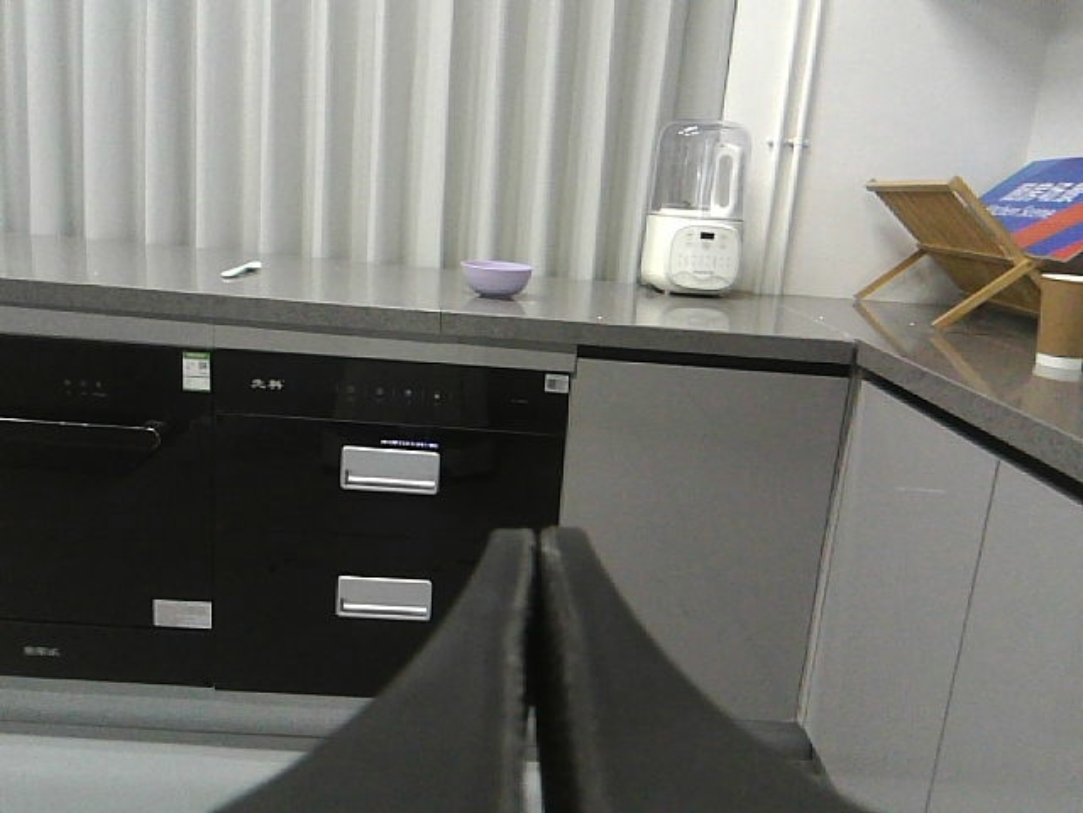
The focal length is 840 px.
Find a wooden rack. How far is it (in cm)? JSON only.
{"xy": [953, 227], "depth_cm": 165.7}
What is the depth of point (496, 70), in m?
1.870
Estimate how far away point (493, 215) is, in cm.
195.2
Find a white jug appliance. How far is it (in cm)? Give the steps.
Pixel: (701, 160)
Edge pixels: (688, 291), (702, 121)
Span in the image = √((702 - 688)² + (291 - 121)²) = 171 px
True span ≈ 36.2 cm
Depth = focal length · true span / span in the image = 840 · 36.2 / 171 = 177.8 cm
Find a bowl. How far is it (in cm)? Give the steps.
Pixel: (494, 278)
Edge pixels: (466, 277), (528, 277)
Span in the image = 528 - 466 = 62 px
True span ≈ 11.4 cm
Depth = focal length · true span / span in the image = 840 · 11.4 / 62 = 154.5 cm
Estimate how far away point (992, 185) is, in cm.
195.5
